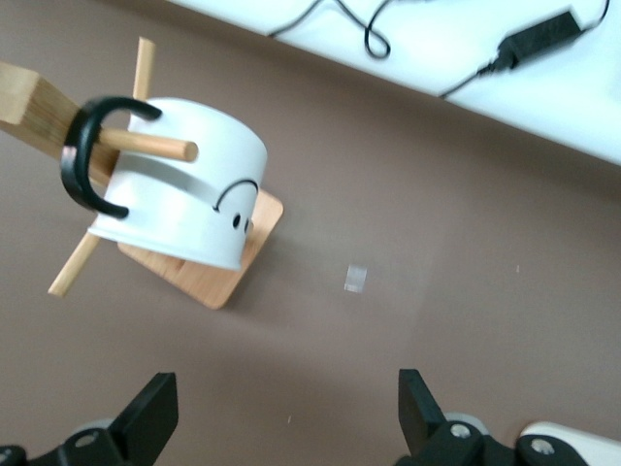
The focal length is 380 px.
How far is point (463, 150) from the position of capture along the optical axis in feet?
1.72

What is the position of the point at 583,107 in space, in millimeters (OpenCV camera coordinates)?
(397, -191, 548)

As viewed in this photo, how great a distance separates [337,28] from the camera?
557mm

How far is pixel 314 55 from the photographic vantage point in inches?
21.26

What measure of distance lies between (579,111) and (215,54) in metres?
0.54

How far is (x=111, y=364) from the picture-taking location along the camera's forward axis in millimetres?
464

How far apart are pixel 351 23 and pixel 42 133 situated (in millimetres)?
505

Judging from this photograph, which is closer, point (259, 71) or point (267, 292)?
point (267, 292)

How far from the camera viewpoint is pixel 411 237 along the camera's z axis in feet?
1.65

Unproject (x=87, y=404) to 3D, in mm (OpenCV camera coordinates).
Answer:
(-276, 204, 455)

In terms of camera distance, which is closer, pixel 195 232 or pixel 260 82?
pixel 195 232

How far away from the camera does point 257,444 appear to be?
453 mm

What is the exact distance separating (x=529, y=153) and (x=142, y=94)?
499 millimetres

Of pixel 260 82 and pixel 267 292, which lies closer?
pixel 267 292

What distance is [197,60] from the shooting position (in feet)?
1.76

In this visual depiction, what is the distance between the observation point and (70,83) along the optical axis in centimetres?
52.4

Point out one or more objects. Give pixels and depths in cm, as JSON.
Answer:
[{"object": "cup", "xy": [179, 184], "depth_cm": 20.5}]

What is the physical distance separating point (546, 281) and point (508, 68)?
0.31m
